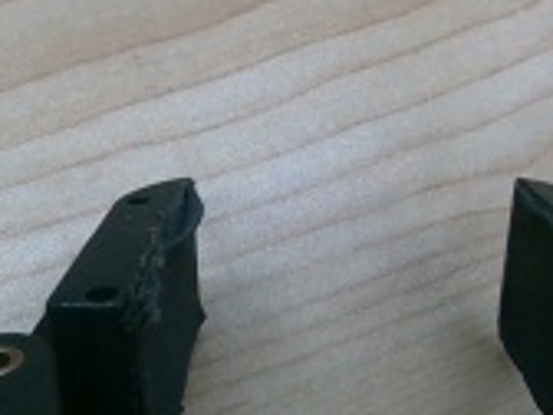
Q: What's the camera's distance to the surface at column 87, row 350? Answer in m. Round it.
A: 0.07 metres.
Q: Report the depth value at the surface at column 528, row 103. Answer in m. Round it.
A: 0.13 metres.
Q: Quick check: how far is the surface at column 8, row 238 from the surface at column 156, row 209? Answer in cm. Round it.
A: 4 centimetres.
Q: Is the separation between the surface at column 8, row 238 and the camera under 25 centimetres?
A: Yep.
